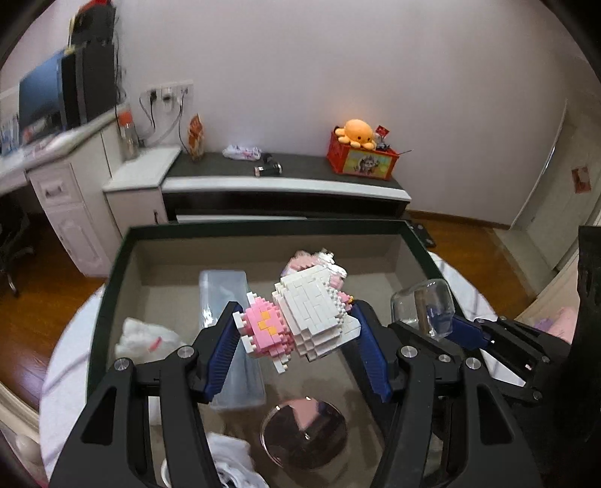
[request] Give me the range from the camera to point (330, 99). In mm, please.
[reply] about 1008 mm
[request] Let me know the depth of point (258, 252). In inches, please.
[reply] about 8.6 in
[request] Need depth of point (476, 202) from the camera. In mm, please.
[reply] about 1684 mm
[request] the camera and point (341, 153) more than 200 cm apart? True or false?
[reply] false
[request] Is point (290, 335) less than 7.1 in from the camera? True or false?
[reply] true
